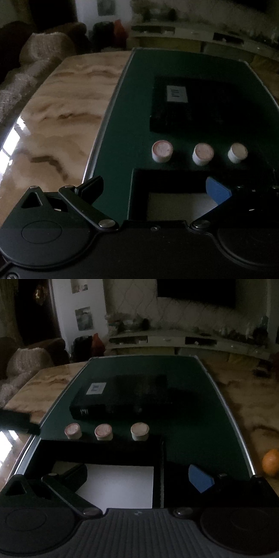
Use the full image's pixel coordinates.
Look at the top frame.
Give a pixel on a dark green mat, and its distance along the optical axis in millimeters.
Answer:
[124, 133], 362 millimeters

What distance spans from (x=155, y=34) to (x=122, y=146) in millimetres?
1746

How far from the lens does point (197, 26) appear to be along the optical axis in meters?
1.440

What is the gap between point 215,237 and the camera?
49 millimetres

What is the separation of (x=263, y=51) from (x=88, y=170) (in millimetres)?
2268

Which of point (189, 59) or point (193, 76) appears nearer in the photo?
point (193, 76)

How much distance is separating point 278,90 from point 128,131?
681 millimetres

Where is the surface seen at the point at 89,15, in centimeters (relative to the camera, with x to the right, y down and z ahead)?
(-70.2, -160.0, 156.1)

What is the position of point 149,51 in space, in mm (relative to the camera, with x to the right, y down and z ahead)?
(36, -387, 632)

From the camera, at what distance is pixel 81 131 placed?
0.387 meters

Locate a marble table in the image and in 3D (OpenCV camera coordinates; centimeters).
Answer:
[49,129], at (-25.3, -2.9, 40.2)

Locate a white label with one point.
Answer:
[177,94]

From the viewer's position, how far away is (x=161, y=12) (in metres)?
1.397

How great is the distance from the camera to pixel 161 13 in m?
1.410

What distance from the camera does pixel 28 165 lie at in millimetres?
334

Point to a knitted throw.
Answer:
(22, 71)

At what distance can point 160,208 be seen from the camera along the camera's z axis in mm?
254

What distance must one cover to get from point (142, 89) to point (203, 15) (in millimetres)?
1834

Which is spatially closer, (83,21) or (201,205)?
(201,205)

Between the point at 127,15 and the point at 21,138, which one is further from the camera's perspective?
the point at 127,15

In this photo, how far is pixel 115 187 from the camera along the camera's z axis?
286 millimetres

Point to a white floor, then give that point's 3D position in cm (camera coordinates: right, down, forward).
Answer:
(178,206), at (6.6, 11.5, 25.4)
